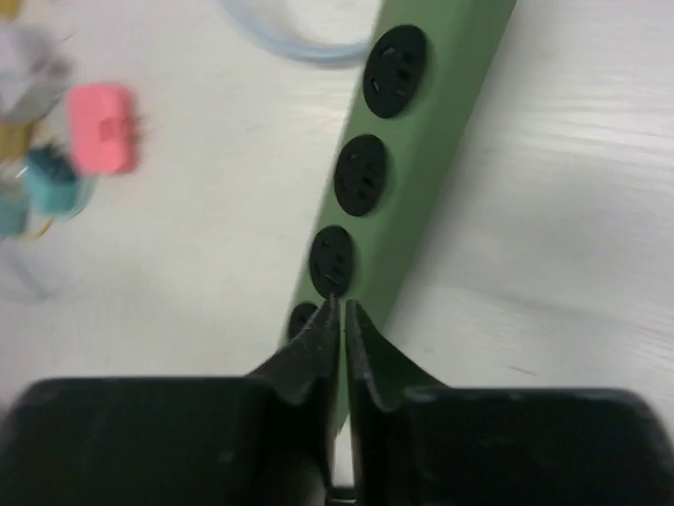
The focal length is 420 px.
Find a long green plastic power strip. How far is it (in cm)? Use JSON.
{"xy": [461, 31], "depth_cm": 14.8}
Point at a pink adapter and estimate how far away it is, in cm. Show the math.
Pixel: (101, 108)
Endpoints: (99, 83), (104, 174)
Size in pixels = sqrt((104 - 99)^2 + (174 - 83)^2) = 91 px
Actual size ≈ 6.5 cm
Distance from the camera = focal length * actual size / size in pixels = 420 * 6.5 / 91 = 30.0 cm
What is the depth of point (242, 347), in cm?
29.9
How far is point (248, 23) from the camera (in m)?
0.248
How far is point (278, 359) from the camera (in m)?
0.090
